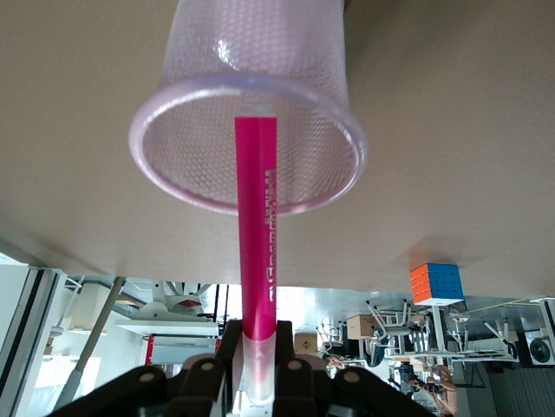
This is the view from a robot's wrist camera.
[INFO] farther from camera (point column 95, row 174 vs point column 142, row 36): point column 95, row 174
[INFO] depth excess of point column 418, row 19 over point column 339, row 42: 2 inches
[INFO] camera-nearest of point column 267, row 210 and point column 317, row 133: point column 267, row 210
